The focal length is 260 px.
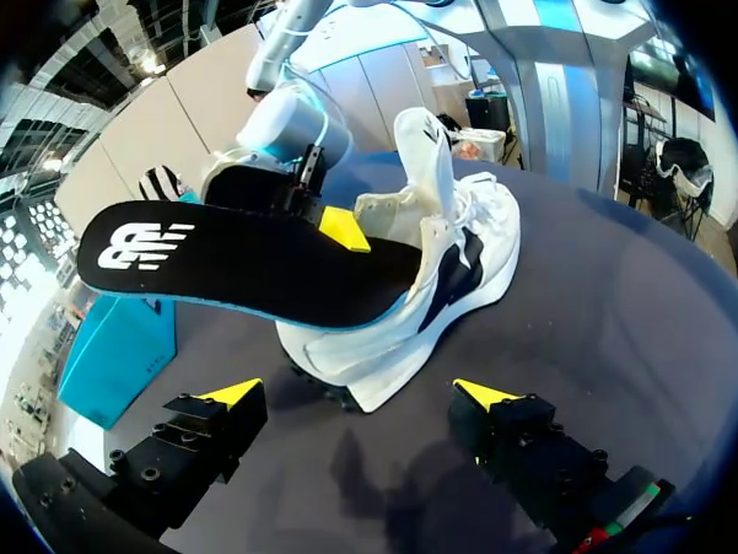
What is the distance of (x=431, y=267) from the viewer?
0.171m

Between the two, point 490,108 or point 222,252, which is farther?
point 490,108

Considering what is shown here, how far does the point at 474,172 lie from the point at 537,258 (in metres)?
0.240

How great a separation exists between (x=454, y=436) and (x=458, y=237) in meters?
0.152

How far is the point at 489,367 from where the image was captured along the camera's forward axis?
18.6 cm

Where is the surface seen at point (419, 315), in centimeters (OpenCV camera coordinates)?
(3.5, 2.6, 17.6)

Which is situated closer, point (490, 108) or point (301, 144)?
point (301, 144)

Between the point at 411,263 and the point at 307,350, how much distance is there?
9.7 centimetres

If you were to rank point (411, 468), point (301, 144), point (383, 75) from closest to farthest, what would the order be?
point (411, 468) → point (301, 144) → point (383, 75)

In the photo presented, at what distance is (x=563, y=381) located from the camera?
151 mm

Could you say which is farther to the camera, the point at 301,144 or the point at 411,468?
the point at 301,144

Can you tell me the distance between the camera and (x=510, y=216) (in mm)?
222

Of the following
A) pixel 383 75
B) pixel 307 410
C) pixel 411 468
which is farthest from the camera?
pixel 383 75

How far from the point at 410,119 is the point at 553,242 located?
0.704 feet

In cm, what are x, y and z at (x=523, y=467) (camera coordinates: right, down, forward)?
(4.0, 4.7, 4.4)

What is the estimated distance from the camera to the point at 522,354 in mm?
182

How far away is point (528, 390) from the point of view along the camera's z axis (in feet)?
0.523

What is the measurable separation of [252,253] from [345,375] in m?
0.104

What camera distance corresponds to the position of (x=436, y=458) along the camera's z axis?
15.0cm

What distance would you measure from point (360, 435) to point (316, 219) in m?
0.175

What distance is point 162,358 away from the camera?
1.040ft

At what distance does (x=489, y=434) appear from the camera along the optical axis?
0.065 m

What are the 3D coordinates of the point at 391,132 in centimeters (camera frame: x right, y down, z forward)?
(24.3, -152.3, 242.2)
